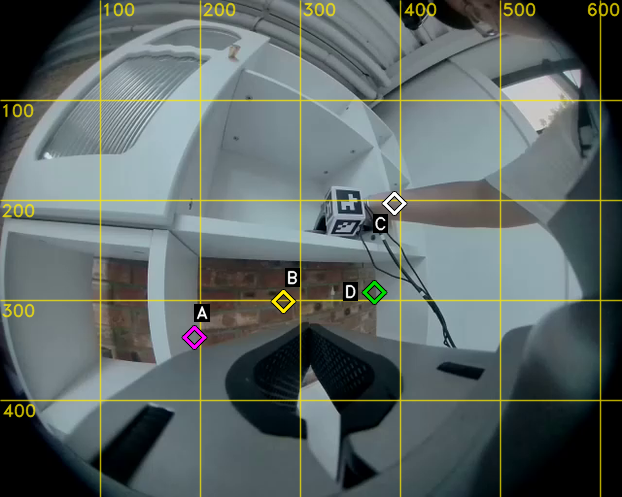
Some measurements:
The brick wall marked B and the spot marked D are 576 millimeters apart.
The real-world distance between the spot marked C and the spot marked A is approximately 449 millimeters.
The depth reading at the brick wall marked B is 480 millimeters.
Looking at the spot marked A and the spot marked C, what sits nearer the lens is the spot marked A.
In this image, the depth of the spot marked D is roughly 806 millimeters.
